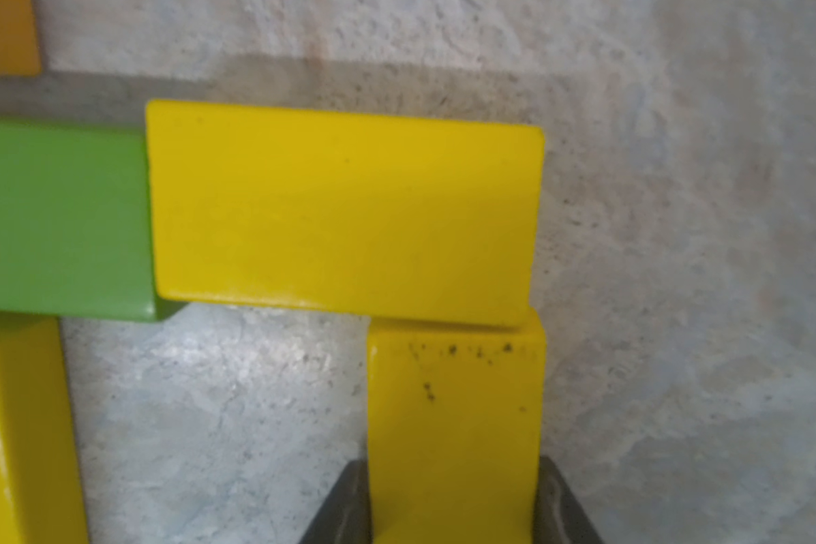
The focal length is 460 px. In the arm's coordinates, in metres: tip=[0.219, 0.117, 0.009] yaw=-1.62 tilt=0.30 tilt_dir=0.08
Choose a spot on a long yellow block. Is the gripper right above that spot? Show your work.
Long yellow block: pixel (457, 406)
Spot straight below the gripper: (449, 477)
Gap right in the picture ≈ 0.002 m
Gap up in the picture ≈ 0.023 m
Picture right, in the arm's axes = (cos(yaw), sin(yaw)) = (cos(-1.62), sin(-1.62)) = (-0.049, -0.999)
Picture up, in the arm's axes = (-sin(yaw), cos(yaw)) = (0.999, -0.049)
Move = gap right * picture right + gap up * picture up = 0.002 * (-0.049, -0.999) + 0.023 * (0.999, -0.049) = (0.023, -0.003) m
Target = tip + move = (0.219, 0.117) + (0.023, -0.003) = (0.242, 0.114) m
Distance to move = sqrt(0.023^2 + (-0.003)^2) = 0.023 m
Lined up (within 0.02 m)? 0.023 >= 0.02, so no
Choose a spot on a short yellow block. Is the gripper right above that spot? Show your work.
Short yellow block: pixel (341, 215)
Spot straight below the gripper: (449, 477)
Gap right in the picture ≈ -0.017 m
Gap up in the picture ≈ 0.054 m
Picture right, in the arm's axes = (cos(yaw), sin(yaw)) = (cos(-1.62), sin(-1.62)) = (-0.049, -0.999)
Picture up, in the arm's axes = (-sin(yaw), cos(yaw)) = (0.999, -0.049)
Move = gap right * picture right + gap up * picture up = -0.017 * (-0.049, -0.999) + 0.054 * (0.999, -0.049) = (0.055, 0.014) m
Target = tip + move = (0.219, 0.117) + (0.055, 0.014) = (0.274, 0.131) m
Distance to move = sqrt(0.055^2 + 0.014^2) = 0.057 m
Lined up (within 0.02 m)? 0.057 >= 0.02, so no
